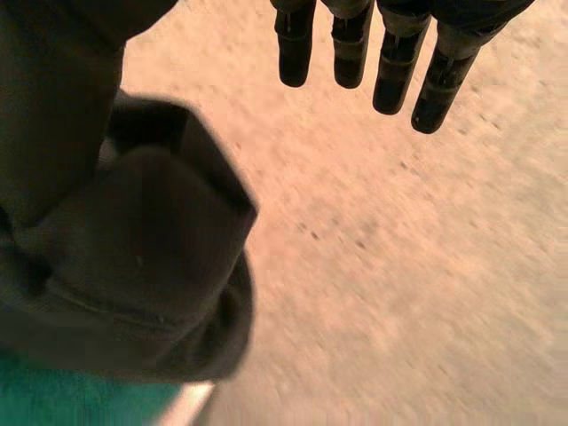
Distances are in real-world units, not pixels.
the spot at x=419, y=75 distance from the spot at x=461, y=258 - 30.1cm.
range the spot at x=271, y=280 to the spot at x=272, y=90 - 31.1cm.
the spot at x=391, y=150 distance to camera - 55.7cm.
lens-to-spot at x=272, y=90 distance - 57.7cm.
viewer distance to the spot at x=541, y=216 - 53.5cm.
range to the spot at x=419, y=75 - 56.8cm.
